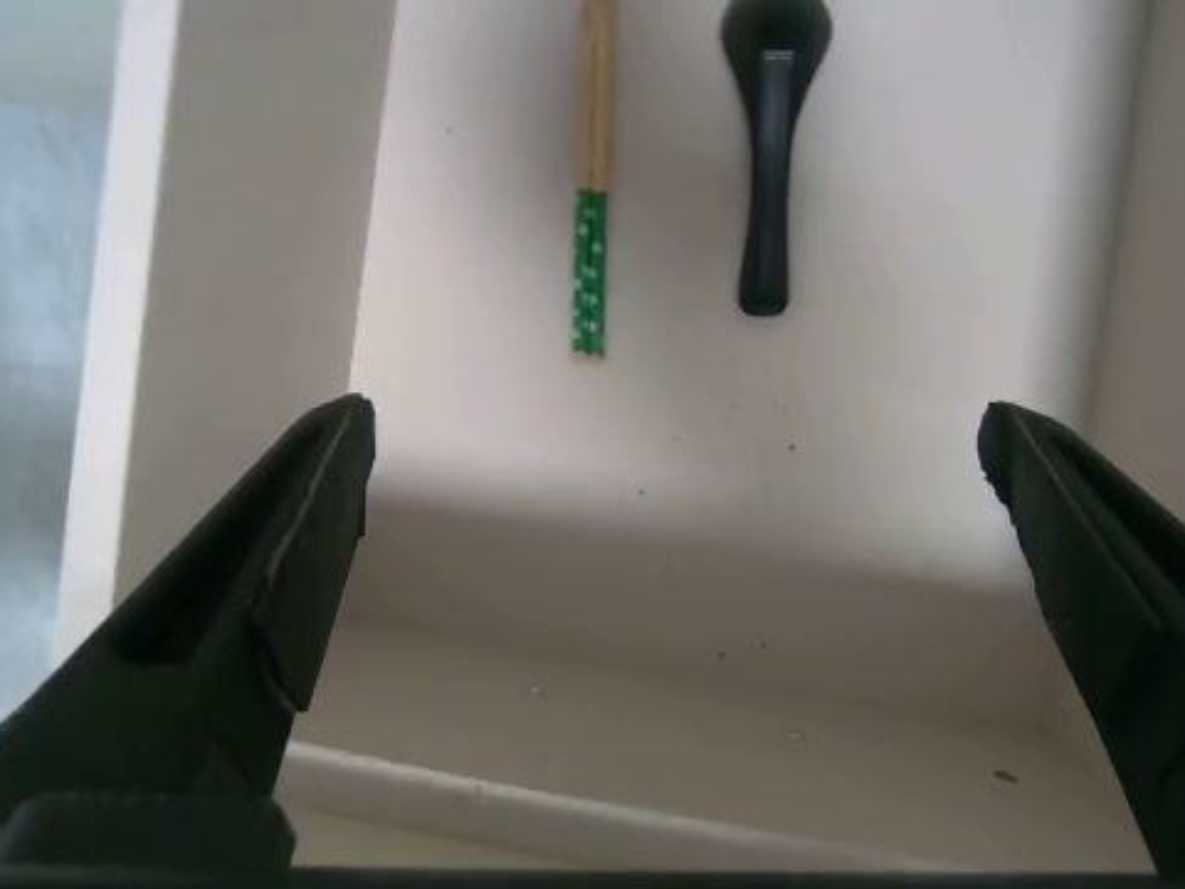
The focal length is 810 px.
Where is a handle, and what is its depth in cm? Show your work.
Pixel: (761, 292)
Edge pixels: (763, 315), (771, 53)
Size in the image = √((771 - 763)² + (315 - 53)²) = 262 px
Actual size ≈ 11.0 cm
Depth = focal length × actual size / size in the image = 810 × 11.0 / 262 = 34.0 cm
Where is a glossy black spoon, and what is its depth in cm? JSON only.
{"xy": [783, 72], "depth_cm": 33.9}
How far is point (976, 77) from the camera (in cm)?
34.8
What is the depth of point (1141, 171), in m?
0.31
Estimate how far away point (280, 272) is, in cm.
29.9
